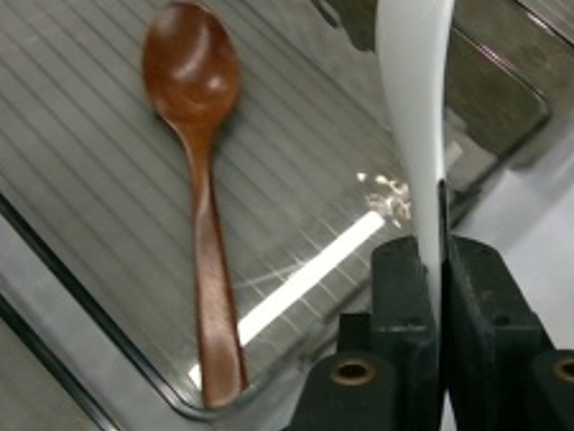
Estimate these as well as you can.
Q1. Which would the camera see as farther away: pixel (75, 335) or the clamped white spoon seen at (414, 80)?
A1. pixel (75, 335)

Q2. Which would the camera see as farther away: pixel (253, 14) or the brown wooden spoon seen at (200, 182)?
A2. pixel (253, 14)

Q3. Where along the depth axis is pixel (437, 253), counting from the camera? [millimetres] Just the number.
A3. 92

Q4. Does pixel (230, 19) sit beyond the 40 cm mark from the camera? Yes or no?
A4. No

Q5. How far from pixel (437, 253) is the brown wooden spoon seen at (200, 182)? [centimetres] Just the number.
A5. 16.0

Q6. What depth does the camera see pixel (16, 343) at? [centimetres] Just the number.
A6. 21.2

